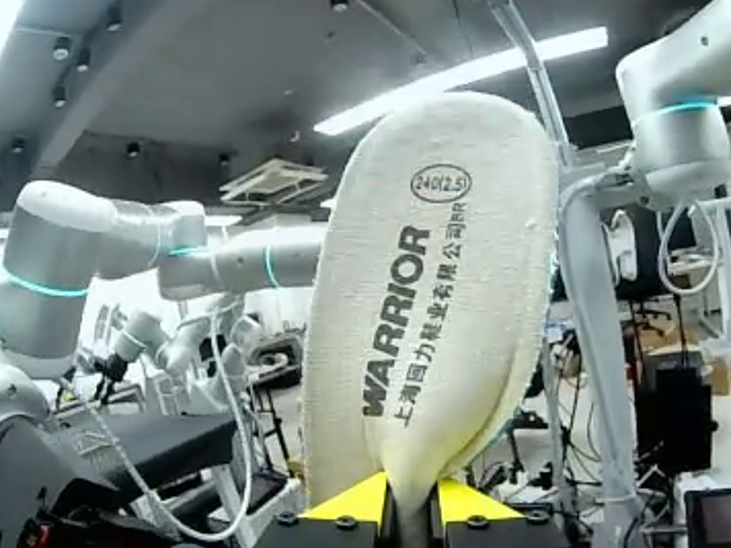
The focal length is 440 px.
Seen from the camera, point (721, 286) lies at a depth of 2.6 metres.
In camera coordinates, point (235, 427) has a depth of 1.4 metres.
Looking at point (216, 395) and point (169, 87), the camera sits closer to point (216, 395).
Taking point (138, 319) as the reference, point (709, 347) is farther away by 1.3 metres.
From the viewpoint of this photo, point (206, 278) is 0.6 metres away.
